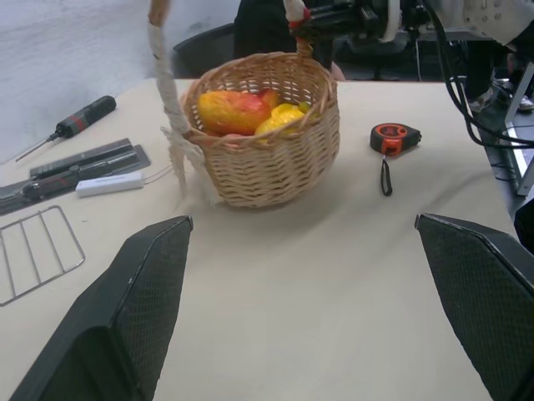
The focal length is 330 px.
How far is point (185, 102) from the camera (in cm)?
41.1
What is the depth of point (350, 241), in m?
0.361
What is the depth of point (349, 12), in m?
0.344
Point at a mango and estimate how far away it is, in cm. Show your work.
Position in the image: (227, 112)
Edge pixels: (199, 111), (270, 114)
Size in pixels = √((270 − 199)² + (114 − 111)²) = 71 px
Real size ≈ 9.0 cm
Distance from the camera = focal length × real size / size in pixels = 330 × 9.0 / 71 = 41.8 cm
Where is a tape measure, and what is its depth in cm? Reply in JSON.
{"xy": [392, 138], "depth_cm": 47.3}
